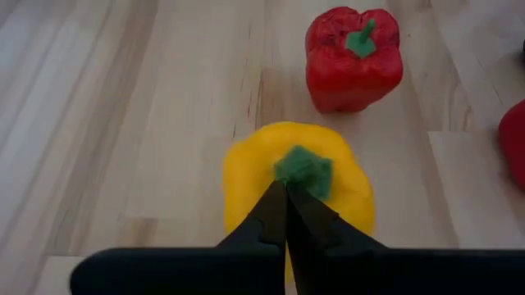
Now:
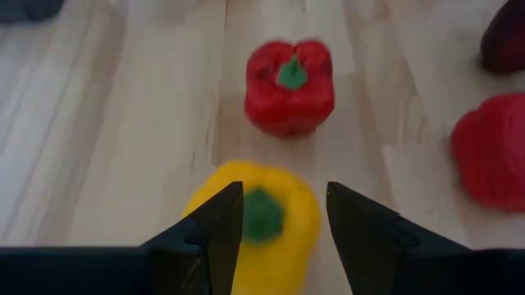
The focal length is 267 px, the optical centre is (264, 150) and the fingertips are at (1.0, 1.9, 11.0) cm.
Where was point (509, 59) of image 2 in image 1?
out of view
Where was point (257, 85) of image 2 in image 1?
[320, 52]
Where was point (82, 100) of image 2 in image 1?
[111, 63]
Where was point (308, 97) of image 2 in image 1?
[377, 67]
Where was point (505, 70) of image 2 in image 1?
out of view
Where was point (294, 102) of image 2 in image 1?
[362, 70]
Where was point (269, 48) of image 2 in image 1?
[335, 14]
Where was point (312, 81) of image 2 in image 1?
[381, 52]
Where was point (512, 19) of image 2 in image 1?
out of view
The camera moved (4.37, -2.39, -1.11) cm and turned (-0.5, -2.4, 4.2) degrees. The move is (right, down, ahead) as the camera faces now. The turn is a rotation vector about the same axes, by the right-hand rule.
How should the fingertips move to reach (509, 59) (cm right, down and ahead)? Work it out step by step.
Same point in image 1: out of view, so can't triangulate
Depth by eye ≈ 22.7 cm
Right of the camera ≈ 21.1 cm
Down from the camera ≈ -7.8 cm
Offset = (right, down, depth) − fingertips = (21.1, -7.8, 22.7) − (1.0, 1.9, 11.0) = (20.1, -9.7, 11.7) cm
Between the fingers? no
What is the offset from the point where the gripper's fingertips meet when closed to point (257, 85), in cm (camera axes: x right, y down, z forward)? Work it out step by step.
Same point in image 1: (320, 52)
Lens distortion: small
With the camera's turn undone = (320, 52) rotated by (0.5, 2.4, -4.2) degrees = (324, 44)
Parallax in x = 324 − 257 = 67 px
Pixels from centre = 324 − 264 = 60 px
Depth = (focal length × move right − pixels from centre × move ahead) / parallax = (267 × 4.37 − 60 × (-1.11)) / 67 = (1166.79 − (-66.6)) / 67 = 1233.39 / 67 = 18.4 cm
Right of the camera = (x − centre x) × depth / focal length = (257 − 264) × 18.4 / 267 = -0.5 cm
Down from the camera = (y − centre y) × depth / focal length = (85 − 150) × 18.4 / 267 = -4.5 cm
Offset = (right, down, depth) − fingertips = (-0.5, -4.5, 18.4) − (1.0, 1.9, 11.0) = (-1.5, -6.4, 7.4) cm
Between the fingers? no
